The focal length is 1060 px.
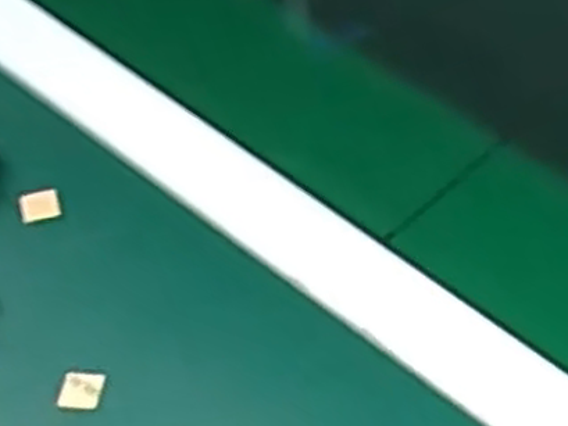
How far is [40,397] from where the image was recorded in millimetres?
445

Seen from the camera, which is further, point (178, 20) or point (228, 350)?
point (178, 20)

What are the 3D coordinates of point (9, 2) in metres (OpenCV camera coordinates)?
(-0.151, -0.117, 0.620)

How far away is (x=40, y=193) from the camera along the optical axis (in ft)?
1.673

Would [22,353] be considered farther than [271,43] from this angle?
No

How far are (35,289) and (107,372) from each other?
57mm

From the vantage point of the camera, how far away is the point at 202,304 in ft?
1.542

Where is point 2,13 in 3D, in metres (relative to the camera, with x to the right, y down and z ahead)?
(-0.156, -0.111, 0.624)

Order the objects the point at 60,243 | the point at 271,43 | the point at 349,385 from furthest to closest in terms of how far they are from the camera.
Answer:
1. the point at 271,43
2. the point at 60,243
3. the point at 349,385

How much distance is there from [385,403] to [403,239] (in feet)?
0.303

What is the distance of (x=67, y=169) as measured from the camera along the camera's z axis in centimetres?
52.4

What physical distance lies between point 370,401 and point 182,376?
7.8 cm

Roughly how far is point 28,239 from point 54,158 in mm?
48

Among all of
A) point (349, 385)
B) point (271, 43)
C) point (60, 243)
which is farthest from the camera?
point (271, 43)

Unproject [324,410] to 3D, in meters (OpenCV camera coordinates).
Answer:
(0.016, 0.080, 0.434)

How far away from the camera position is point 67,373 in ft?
1.471

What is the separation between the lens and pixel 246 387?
44.0 centimetres

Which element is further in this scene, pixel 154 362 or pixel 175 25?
pixel 175 25

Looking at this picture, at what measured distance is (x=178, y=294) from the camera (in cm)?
47.3

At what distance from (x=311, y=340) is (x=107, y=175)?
0.138m

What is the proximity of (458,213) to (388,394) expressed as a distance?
0.113 m

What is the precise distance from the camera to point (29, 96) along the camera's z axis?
560 millimetres

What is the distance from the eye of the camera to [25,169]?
526 millimetres
